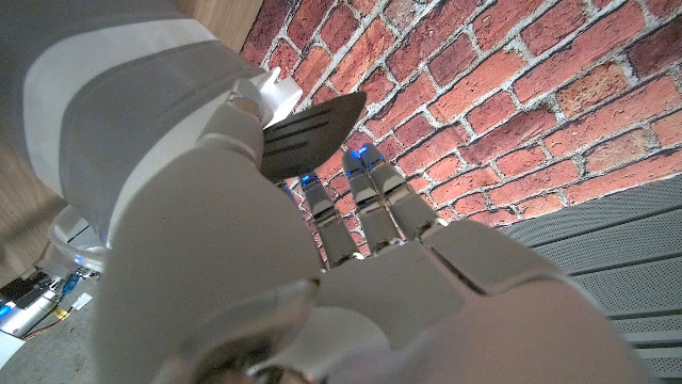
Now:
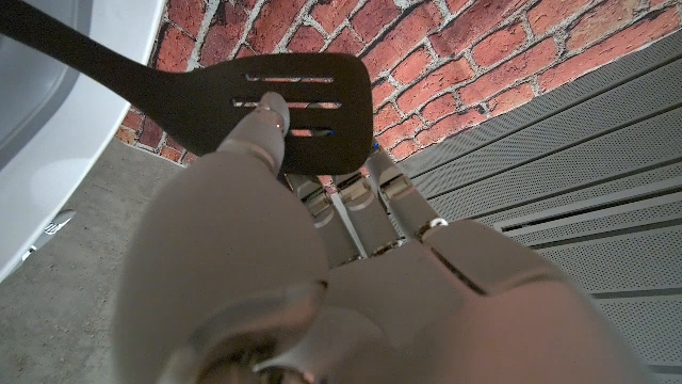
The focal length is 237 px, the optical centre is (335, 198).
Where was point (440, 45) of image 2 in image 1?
[468, 155]
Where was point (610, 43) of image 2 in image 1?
[629, 170]
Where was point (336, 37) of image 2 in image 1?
[382, 141]
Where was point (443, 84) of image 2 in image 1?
[473, 185]
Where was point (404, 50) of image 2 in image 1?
[437, 155]
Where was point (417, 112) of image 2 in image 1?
[449, 205]
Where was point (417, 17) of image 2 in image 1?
[448, 134]
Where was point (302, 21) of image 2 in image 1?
[357, 129]
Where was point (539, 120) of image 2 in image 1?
[594, 230]
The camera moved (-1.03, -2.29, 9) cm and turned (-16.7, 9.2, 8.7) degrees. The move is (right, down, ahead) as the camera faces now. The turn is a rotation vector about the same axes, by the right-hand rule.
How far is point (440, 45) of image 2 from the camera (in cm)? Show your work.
Same point in image 1: (468, 155)
Lens distortion: small, but non-square pixels can throw off triangulation
Depth ~ 49.8 cm
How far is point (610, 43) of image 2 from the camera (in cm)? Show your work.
Same point in image 1: (629, 170)
Lens distortion: small, but non-square pixels can throw off triangulation
Depth ~ 44.6 cm
